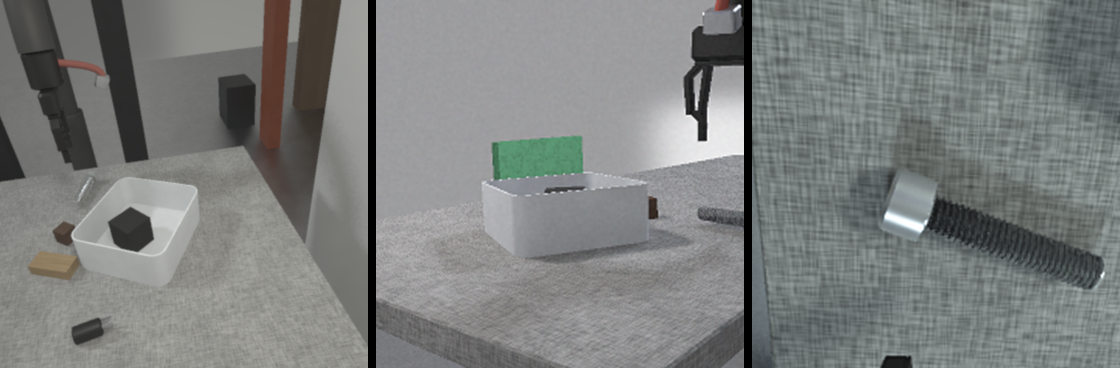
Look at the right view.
Input: Depth reading at the bolt located at (983,233)?
Output: About 22.3 centimeters.
Input: How far from the camera would you say point (843,139) is?
Output: About 23.9 centimeters.
Input: How far away does point (853,60) sit from the point where this was shot?
Output: About 22.9 centimeters.
Input: depth from camera for point (1027,30)
Output: About 22.2 centimeters.
Input: Is the separation between point (818,285) and the camera under 13 centimeters?
Output: No.
Input: Say the depth of point (821,114).
Output: About 23.6 centimeters.
